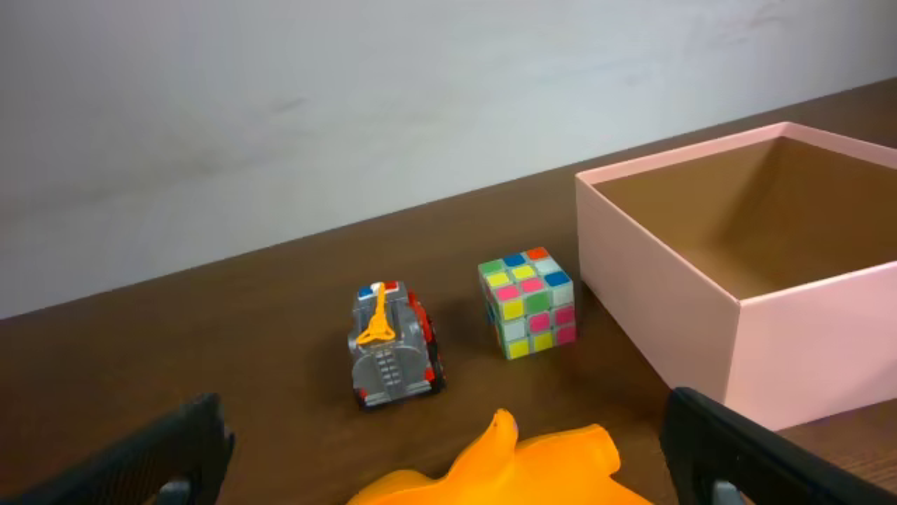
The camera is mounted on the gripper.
depth from camera, the yellow toy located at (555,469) vs the multicoloured puzzle cube located at (524,281): closer
Shifting the multicoloured puzzle cube located at (524,281) onto where the toy car located at (397,365) is means going, along the camera's axes, 8.9 cm left, 5.2 cm down and 4.0 cm back.
If the robot picked up the yellow toy, it would carry it to the toy car by moving it to the left in the frame.
Considering only the image's vertical axis, the way the multicoloured puzzle cube located at (524,281) lies from the yellow toy is up.
